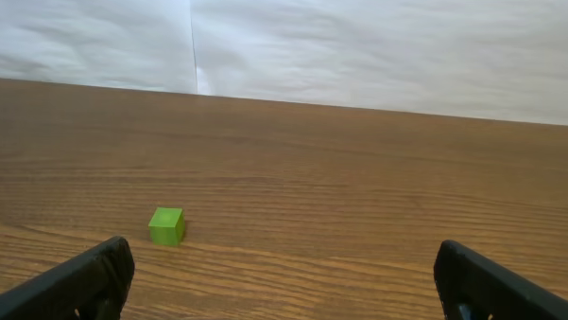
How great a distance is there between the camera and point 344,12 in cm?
53.6

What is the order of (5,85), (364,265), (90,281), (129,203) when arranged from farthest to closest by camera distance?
1. (5,85)
2. (129,203)
3. (364,265)
4. (90,281)

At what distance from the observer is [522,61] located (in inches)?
21.89

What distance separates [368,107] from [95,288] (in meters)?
0.610

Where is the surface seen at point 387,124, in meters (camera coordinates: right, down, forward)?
(0.192, -0.066, 0.577)

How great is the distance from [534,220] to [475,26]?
338 mm

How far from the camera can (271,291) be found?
27.8cm

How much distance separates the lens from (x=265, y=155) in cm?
46.7

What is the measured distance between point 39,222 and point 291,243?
27.3cm

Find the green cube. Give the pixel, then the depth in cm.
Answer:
(166, 225), 30.3 cm

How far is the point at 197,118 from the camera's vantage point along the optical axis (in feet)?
1.821

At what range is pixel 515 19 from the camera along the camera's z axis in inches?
20.41

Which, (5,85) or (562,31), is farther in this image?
(5,85)

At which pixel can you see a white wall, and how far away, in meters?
[360,44], 0.563 meters

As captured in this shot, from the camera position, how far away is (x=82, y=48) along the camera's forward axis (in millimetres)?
614

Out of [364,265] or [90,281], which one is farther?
[364,265]

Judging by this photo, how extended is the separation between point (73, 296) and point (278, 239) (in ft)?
0.881

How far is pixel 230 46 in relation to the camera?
58.6 cm

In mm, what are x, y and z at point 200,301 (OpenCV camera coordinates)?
(-71, 121, 263)
